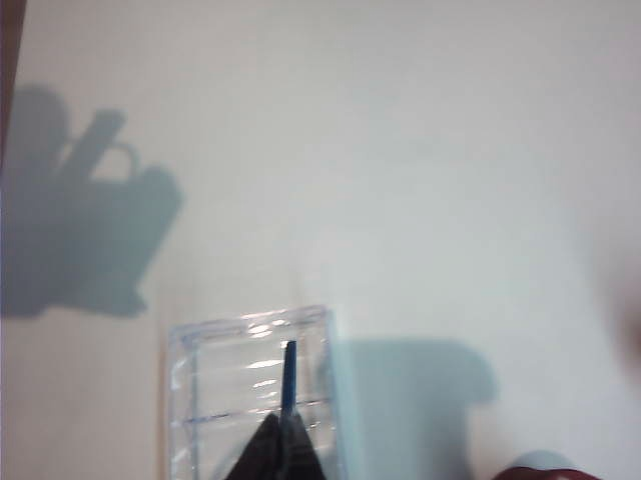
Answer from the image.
Q: The spot at (27,444) — depth? (in cm)
A: about 21.9 centimeters
Q: Quick one: depth of the spot at (355,303)? (in cm)
A: about 24.2 centimeters
Q: Which sits in front relative to the camera, the spot at (378,354) or the spot at (139,109)?
A: the spot at (378,354)
Q: Need depth of the spot at (346,236) from the camera. (in cm)
A: about 25.7 centimeters
Q: Depth estimate for the spot at (40,266), please. (in cm)
A: about 25.5 centimeters
Q: Find the distance between the spot at (2,91) and the camera. (in cm)
A: about 30.3 centimeters
Q: Report the point-to-point distance between the spot at (139,109) and the spot at (378,354). (in cm)
A: about 21.3 centimeters
